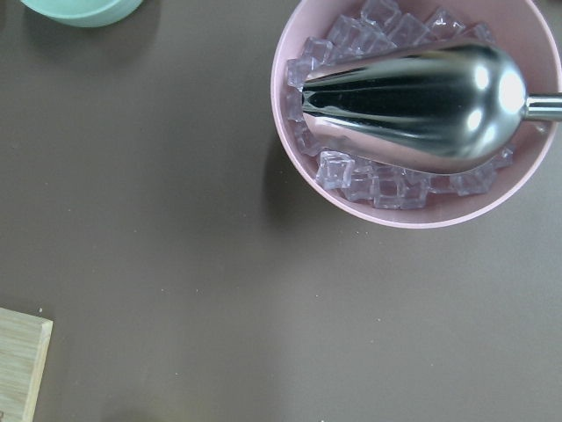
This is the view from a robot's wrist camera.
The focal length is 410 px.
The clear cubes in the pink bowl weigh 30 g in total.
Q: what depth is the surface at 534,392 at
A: 36.1 centimetres
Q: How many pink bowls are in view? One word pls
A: One
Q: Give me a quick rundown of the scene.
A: A pink bowl of clear cubes sits at the upper right of a plain brownish-grey surface, with a shiny metal scoop resting over it. Part of a mint green container shows at the top left, and the corner of a light wooden item pokes in at the lower left. The middle of the surface is mostly empty.
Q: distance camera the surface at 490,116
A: 26.1 centimetres
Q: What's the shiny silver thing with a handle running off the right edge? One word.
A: Scoop
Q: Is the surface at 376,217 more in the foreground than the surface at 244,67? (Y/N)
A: Y
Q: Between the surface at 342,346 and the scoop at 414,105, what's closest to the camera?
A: The scoop at 414,105
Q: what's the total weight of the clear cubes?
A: The clear cubes weigh 30 g in total.
